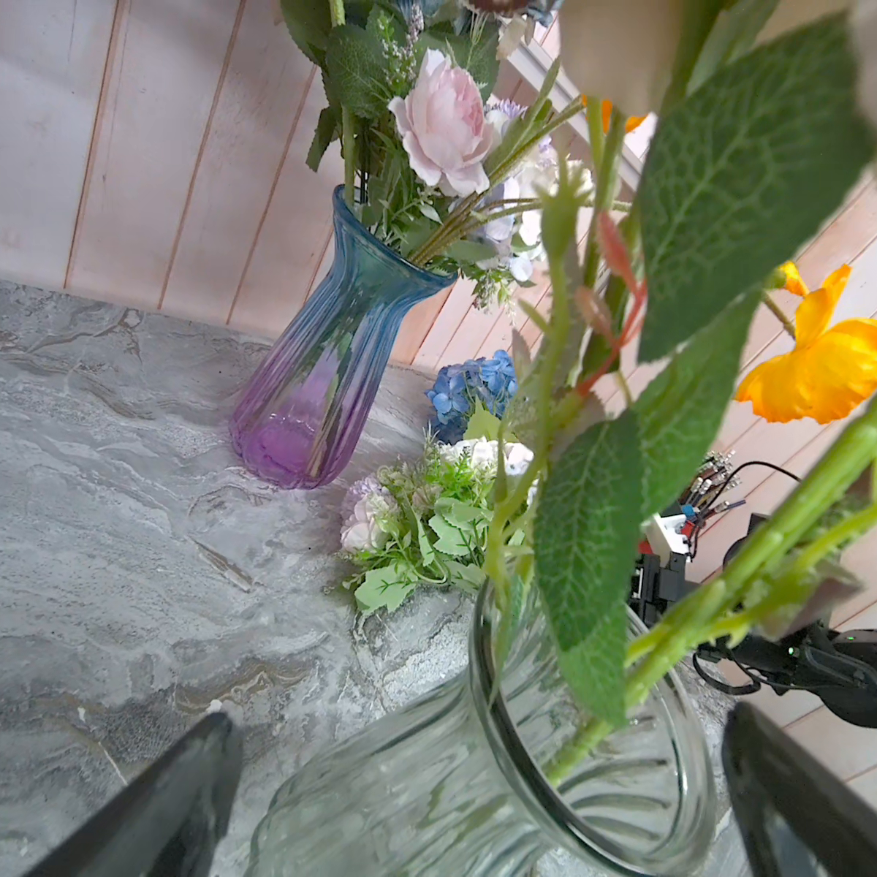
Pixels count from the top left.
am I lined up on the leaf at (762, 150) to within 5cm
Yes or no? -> No
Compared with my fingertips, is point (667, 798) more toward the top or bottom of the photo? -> Bottom
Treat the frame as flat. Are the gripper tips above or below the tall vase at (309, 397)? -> Below
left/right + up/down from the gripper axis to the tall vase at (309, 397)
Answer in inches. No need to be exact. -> 5in to the left and 2in down
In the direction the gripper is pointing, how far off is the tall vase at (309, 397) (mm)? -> About 293mm
